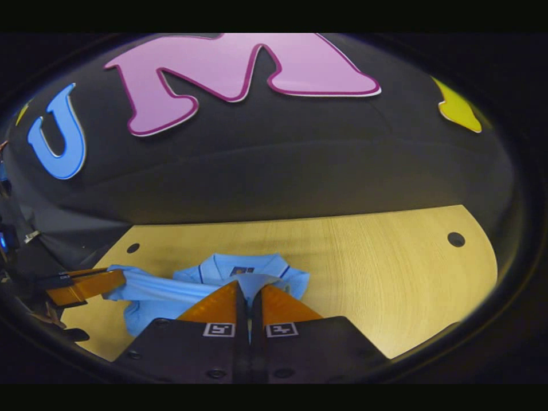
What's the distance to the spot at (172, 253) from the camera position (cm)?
Around 43.4 cm.
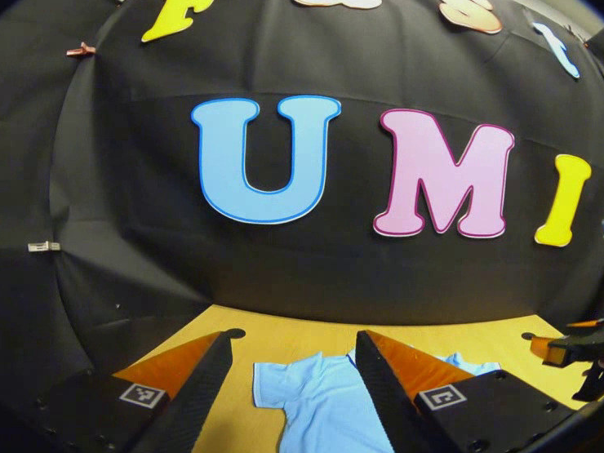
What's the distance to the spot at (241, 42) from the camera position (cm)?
Around 46.0 cm.
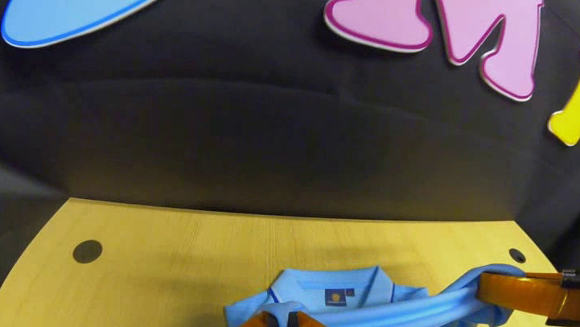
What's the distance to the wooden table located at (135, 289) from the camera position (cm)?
Around 23.4 cm.
